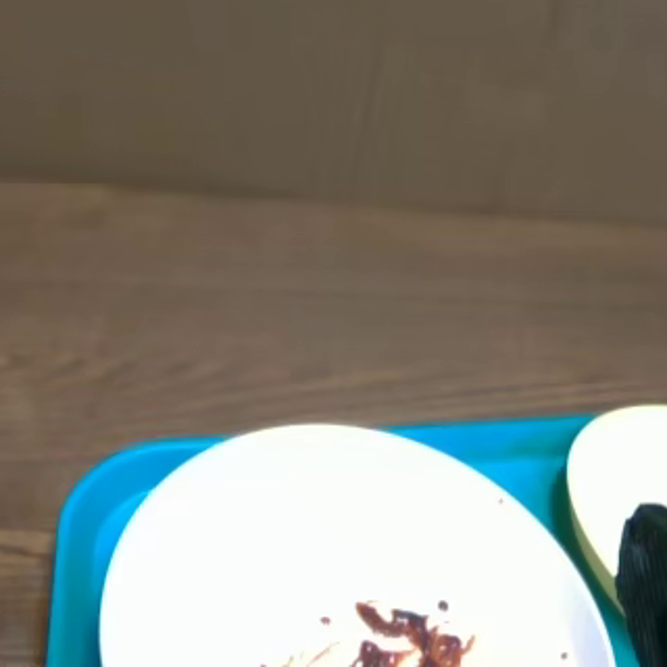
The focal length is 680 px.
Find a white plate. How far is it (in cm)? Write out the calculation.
Position in the image: (319, 520)
Edges: (117, 546), (559, 546)
Size in pixels = 559 - 117 = 442 px
Real size ≈ 18.1 cm
Distance from the camera = focal length × real size / size in pixels = 680 × 18.1 / 442 = 27.8 cm
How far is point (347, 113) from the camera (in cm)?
57.8
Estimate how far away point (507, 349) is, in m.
0.45
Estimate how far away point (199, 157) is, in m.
0.58
